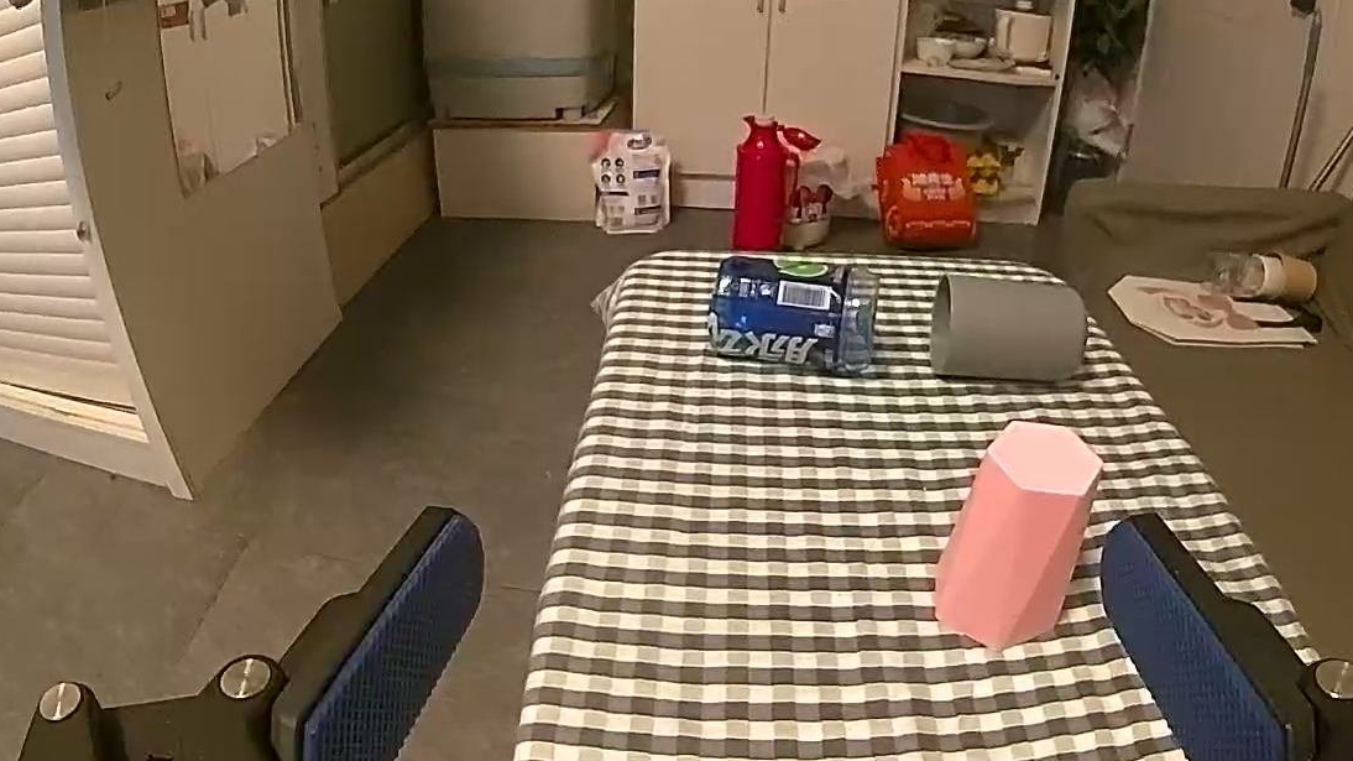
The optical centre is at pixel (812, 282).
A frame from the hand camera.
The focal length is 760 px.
[request] Camera-frame coordinates of the pink faceted cup (x right, y down, z forward), in mm?
[reply] (96, 99, 303)
[request] Taking the camera as the origin, where is the grey cylinder? Express it as x, y, z in mm along x right, y down, z forward.
[reply] (146, 17, 498)
[request] Roughly where is the blue bottle relative to the camera, in mm? Use x right, y down, z forward for the axes and give x, y, z.
[reply] (3, 9, 500)
